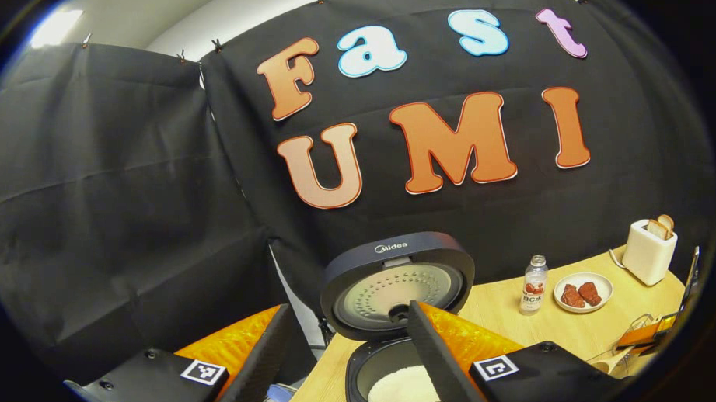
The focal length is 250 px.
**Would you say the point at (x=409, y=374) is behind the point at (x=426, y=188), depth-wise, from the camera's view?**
no

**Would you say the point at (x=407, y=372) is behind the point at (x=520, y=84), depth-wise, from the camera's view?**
no

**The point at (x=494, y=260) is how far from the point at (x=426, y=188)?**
roughly 35.8 centimeters

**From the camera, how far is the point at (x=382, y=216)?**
roughly 83.3 centimeters

